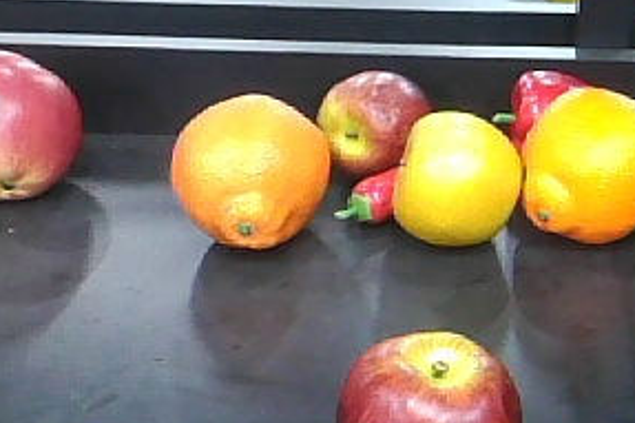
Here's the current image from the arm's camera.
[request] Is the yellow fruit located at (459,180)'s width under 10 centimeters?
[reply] yes
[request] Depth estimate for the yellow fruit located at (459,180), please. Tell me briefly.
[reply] The yellow fruit located at (459,180) appears at a camera distance of 63.5 centimeters.
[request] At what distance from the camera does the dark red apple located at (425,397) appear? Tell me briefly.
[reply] The dark red apple located at (425,397) is at a depth of 42.3 centimeters.
